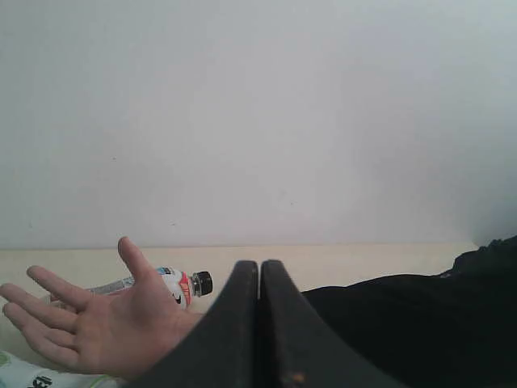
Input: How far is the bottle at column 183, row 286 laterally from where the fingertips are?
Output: left 8.7 cm
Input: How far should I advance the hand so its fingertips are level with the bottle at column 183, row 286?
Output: 31.8 cm
